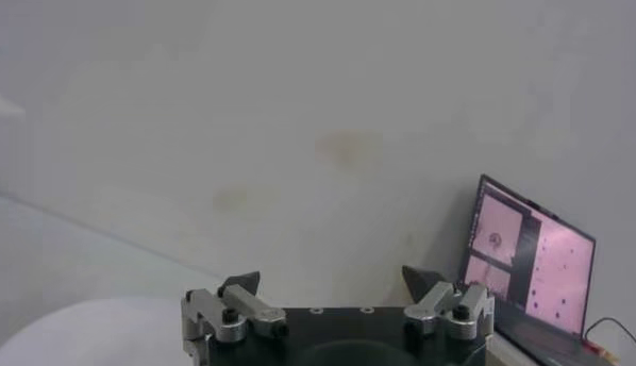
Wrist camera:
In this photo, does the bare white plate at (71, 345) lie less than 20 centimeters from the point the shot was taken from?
Nope
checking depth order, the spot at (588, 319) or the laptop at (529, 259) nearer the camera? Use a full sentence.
Between the spot at (588, 319) and the laptop at (529, 259), the one more in the foreground is the laptop at (529, 259).
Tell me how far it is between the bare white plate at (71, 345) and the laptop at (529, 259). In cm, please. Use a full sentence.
In the real scene, the bare white plate at (71, 345) and the laptop at (529, 259) are separated by 78.4 centimeters, point to point.
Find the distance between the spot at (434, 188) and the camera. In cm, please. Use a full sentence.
Relative to the camera, the spot at (434, 188) sits at a depth of 73.2 centimeters.
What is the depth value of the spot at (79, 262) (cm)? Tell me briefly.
The spot at (79, 262) is at a depth of 47.7 centimeters.
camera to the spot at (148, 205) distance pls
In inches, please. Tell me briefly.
The depth of the spot at (148, 205) is 24.2 inches.
